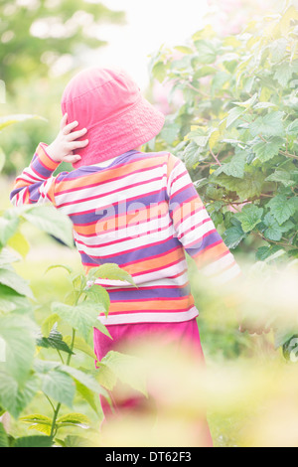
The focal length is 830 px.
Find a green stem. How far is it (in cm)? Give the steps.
Position in the image: (59, 404)
Opposite edges: (51, 436), (74, 330)
Span in pixels = sqrt((74 - 51)^2 + (436 - 330)^2) = 108 px
Real span ≈ 20.5 cm
Depth = focal length * real span / span in pixels = 830 * 20.5 / 108 = 157.5 cm
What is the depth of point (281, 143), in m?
1.910
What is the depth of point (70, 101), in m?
1.874
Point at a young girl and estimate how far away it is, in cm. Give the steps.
Position in the image: (127, 211)
Opposite edges: (76, 77), (199, 357)
Span in pixels = sqrt((199 - 76)^2 + (357 - 77)^2) = 306 px
Real span ≈ 68.9 cm
Depth = focal length * real span / span in pixels = 830 * 68.9 / 306 = 186.9 cm
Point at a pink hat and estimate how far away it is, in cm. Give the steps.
Position in the image: (109, 113)
Opposite edges: (74, 77), (139, 145)
Span in pixels = sqrt((139 - 74)^2 + (145 - 77)^2) = 94 px
Real span ≈ 21.3 cm
Depth = focal length * real span / span in pixels = 830 * 21.3 / 94 = 188.1 cm
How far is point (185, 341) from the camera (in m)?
1.905
